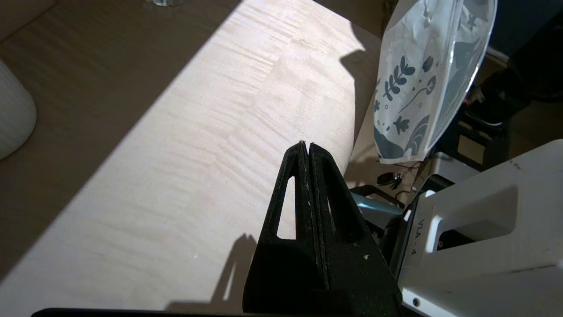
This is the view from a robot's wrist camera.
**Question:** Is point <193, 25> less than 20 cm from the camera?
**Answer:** no

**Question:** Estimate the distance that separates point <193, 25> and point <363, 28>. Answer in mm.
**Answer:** approx. 236 mm

